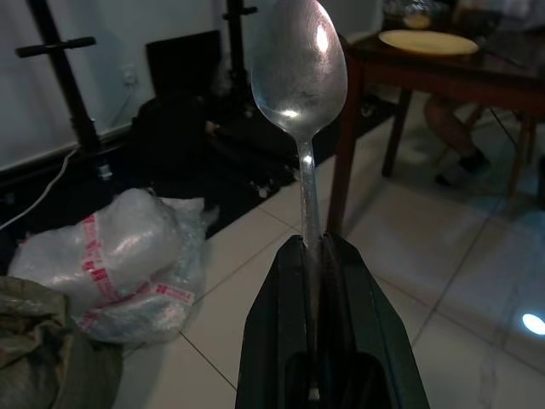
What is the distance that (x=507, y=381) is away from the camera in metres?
0.835

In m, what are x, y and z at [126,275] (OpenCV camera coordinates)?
(-0.371, 0.196, 0.884)

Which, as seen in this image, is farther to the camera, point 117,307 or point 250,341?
point 117,307

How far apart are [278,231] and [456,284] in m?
0.592

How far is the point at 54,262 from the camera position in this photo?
2.841 feet

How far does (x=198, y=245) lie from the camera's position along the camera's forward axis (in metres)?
1.140

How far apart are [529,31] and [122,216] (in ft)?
3.803

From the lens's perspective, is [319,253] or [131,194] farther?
[131,194]

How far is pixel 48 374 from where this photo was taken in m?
0.602

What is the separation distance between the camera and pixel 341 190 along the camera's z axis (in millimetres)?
974

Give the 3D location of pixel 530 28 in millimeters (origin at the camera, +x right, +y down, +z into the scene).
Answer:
(672, -440, 896)

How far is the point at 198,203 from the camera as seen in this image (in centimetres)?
130.8

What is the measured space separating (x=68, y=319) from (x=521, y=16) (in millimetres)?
1247

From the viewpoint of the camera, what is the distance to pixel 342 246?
0.091 meters

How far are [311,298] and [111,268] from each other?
2.922ft

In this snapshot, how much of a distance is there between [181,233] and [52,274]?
0.336m

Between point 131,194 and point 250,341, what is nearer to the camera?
point 250,341

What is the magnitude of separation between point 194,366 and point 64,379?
1.087 ft

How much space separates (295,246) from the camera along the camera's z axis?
0.093m

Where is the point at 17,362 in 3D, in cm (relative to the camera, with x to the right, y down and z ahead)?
(-42.8, 27.6, 58.4)

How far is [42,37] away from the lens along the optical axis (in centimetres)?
116.8

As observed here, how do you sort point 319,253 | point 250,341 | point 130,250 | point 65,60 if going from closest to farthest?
point 250,341 → point 319,253 → point 130,250 → point 65,60

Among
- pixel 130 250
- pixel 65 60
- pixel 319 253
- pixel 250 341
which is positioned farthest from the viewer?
pixel 65 60
